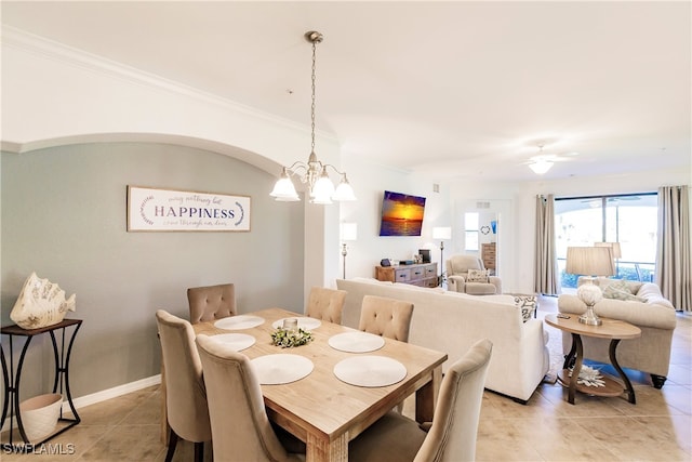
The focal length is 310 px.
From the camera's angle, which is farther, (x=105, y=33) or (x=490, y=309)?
(x=490, y=309)

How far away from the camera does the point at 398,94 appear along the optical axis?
2766 mm

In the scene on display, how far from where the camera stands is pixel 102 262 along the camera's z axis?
2645mm

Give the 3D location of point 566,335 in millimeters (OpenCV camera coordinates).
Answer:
(2421, 1154, 3395)

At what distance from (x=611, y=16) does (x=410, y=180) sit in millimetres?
4592

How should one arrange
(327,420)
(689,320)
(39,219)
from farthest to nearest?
(689,320) > (39,219) > (327,420)

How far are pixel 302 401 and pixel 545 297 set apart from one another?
24.1 feet

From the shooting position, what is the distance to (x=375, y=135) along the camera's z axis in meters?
3.96

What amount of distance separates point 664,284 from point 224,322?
7574 millimetres

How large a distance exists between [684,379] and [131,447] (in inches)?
195

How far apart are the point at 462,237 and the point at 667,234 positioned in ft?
11.8

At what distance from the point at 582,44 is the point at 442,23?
0.98 metres

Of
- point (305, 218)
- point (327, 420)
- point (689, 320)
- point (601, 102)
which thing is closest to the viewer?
point (327, 420)

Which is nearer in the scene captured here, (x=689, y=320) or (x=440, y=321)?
(x=440, y=321)

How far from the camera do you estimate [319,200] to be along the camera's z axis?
80.8 inches

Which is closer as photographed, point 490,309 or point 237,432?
point 237,432

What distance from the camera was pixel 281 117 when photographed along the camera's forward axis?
333 centimetres

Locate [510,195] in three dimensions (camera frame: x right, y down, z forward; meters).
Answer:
(4.00, -0.86, 7.48)

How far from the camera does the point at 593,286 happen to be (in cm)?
283

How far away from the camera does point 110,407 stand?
8.39 feet

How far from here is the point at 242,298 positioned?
3.60 metres

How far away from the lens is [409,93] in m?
2.74

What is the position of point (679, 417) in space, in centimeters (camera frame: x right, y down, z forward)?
(267, 149, 247)
